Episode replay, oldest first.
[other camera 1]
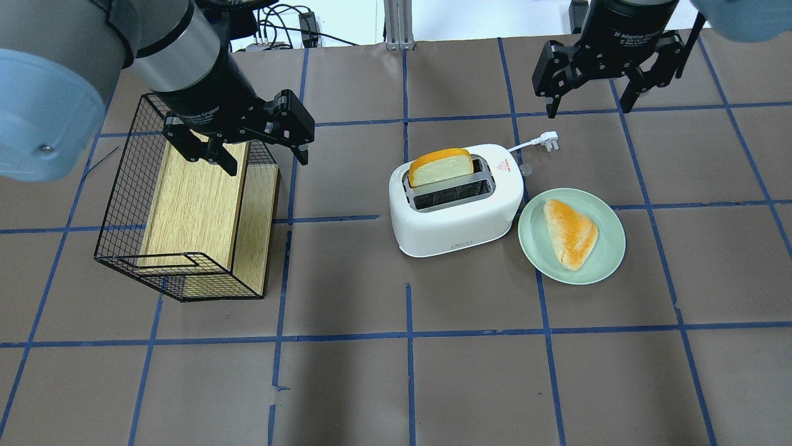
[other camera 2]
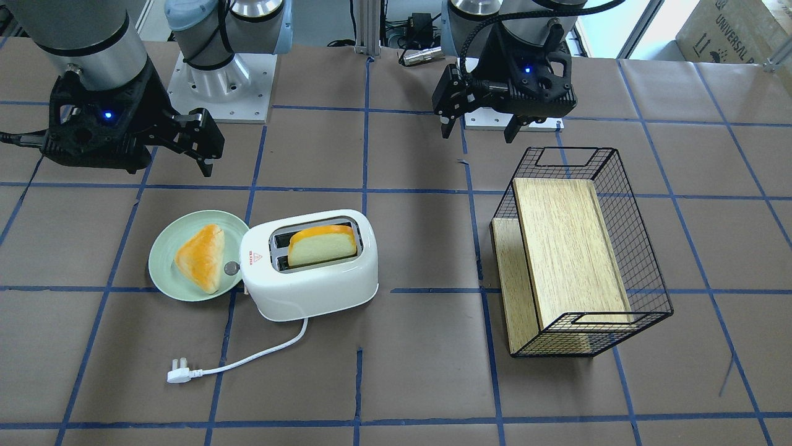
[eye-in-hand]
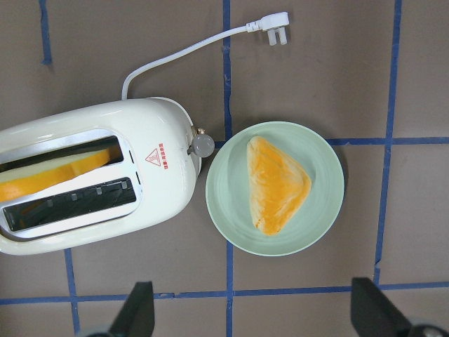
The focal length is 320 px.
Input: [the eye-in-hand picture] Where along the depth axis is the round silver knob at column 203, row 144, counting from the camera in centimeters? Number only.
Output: 32.9
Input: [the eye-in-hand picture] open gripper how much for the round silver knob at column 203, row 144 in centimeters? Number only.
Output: 2.4
